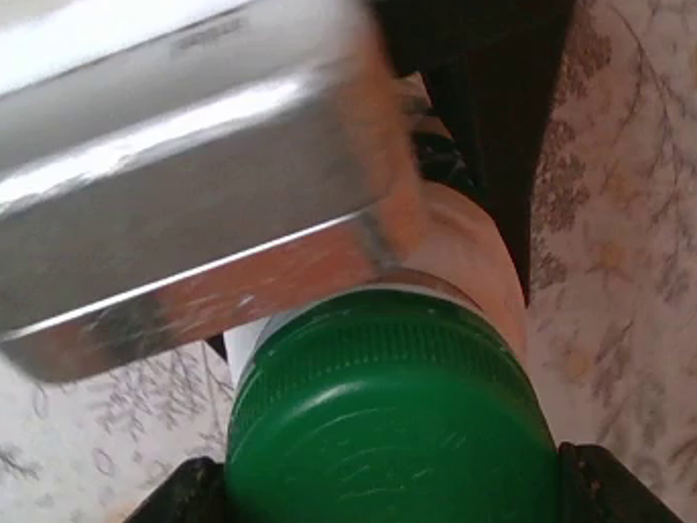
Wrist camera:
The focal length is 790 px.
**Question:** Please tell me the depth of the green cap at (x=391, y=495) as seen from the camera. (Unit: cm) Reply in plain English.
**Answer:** Its depth is about 9.0 cm.

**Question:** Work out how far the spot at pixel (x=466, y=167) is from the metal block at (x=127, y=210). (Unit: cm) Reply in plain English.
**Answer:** Just about 9.1 cm.

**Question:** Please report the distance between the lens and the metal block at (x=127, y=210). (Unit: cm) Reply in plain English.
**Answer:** 5.8 cm, roughly.

